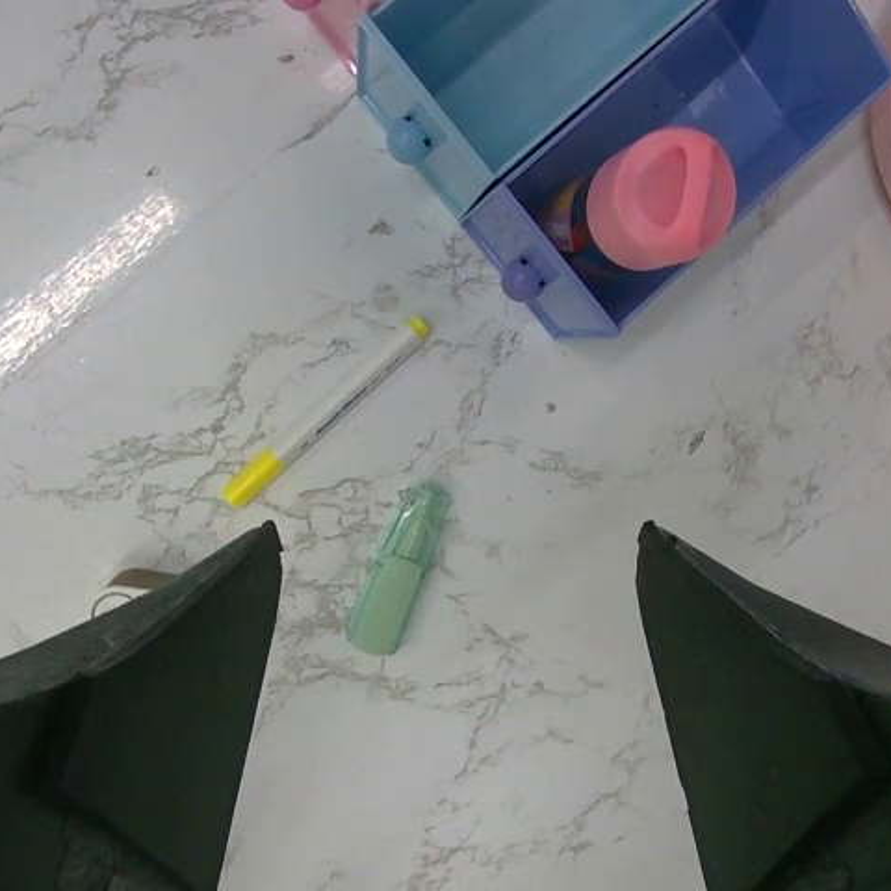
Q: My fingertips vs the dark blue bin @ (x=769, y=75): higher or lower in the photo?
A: The fingertips are lower in the photo.
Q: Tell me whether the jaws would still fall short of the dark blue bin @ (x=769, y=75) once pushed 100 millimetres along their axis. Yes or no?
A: yes
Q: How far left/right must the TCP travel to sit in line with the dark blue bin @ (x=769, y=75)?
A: 153 millimetres right or so.
